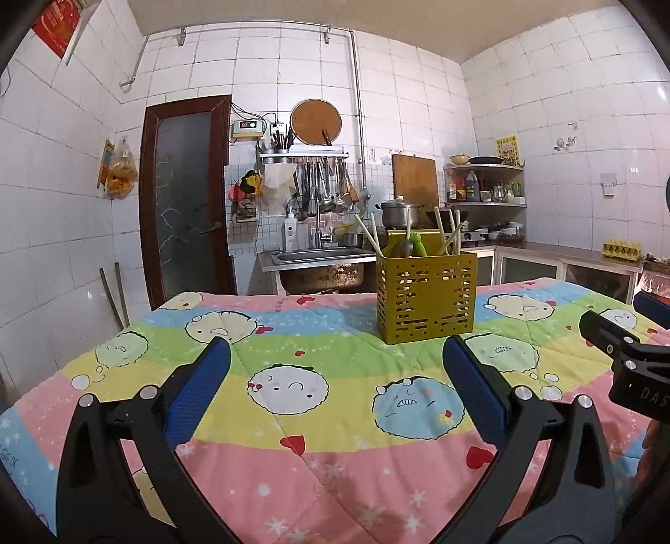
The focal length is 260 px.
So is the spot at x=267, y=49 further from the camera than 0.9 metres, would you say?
Yes
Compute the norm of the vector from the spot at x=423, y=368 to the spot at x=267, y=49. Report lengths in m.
2.19 metres
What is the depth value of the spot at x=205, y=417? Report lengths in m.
0.20 metres
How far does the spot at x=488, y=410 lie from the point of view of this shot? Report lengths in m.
0.06 metres
